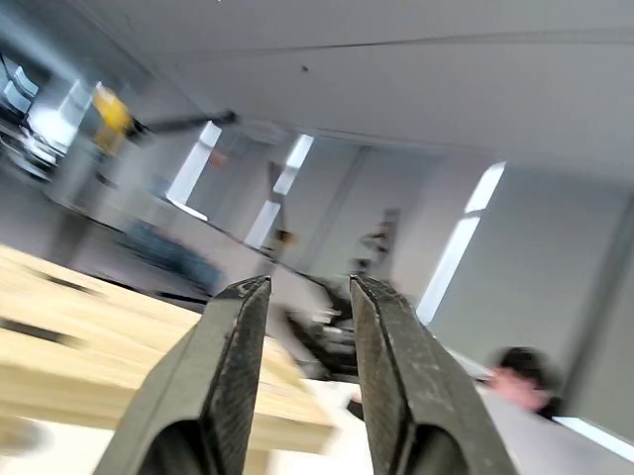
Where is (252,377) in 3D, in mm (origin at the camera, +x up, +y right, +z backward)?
(-30, -16, -76)

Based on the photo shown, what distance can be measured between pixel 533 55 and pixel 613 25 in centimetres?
33.2

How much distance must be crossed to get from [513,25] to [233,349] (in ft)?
6.42

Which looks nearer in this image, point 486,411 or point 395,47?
point 486,411

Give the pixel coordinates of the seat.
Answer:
[60,336]

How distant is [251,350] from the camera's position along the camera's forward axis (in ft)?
0.24

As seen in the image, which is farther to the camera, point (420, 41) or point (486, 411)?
point (420, 41)

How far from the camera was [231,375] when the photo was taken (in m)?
0.06

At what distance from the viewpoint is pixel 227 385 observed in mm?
61

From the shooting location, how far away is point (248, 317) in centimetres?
7.3

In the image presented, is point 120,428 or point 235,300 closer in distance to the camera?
point 120,428

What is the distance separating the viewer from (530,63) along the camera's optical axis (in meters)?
1.51

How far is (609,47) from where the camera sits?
124.8 centimetres

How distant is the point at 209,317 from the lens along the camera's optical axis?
0.231 ft

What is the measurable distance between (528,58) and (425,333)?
2025mm

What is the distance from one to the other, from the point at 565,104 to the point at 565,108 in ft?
0.12

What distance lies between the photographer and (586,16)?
119.4cm

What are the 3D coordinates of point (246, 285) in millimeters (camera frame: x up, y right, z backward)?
(-7, -19, -81)
